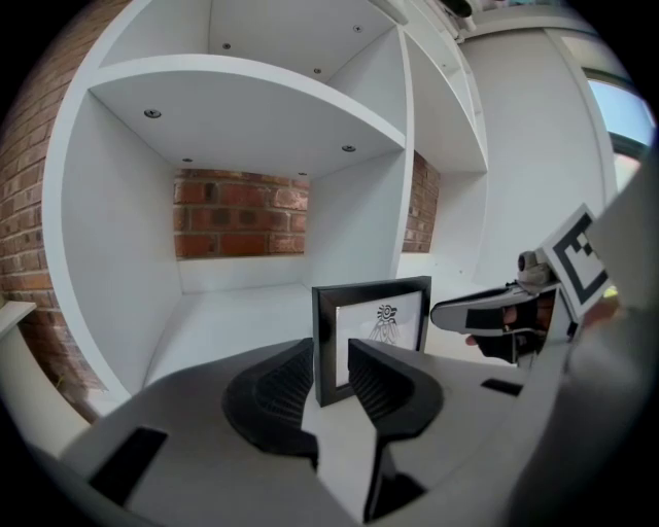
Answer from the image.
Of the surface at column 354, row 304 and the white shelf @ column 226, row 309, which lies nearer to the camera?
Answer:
It's the surface at column 354, row 304.
